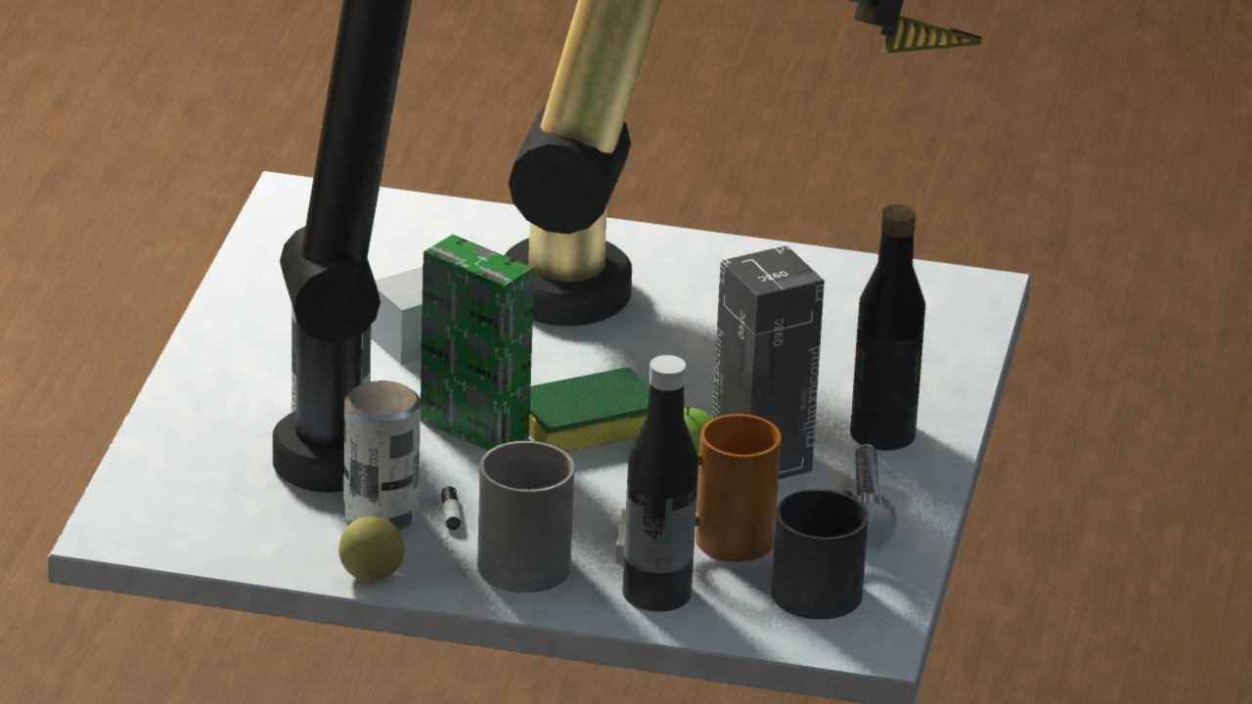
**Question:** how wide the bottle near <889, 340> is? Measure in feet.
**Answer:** 0.2 ft.

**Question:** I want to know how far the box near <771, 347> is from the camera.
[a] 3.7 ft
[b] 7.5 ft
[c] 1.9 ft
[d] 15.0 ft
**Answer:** [d]

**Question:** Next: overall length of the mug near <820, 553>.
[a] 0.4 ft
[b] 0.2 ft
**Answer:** [a]

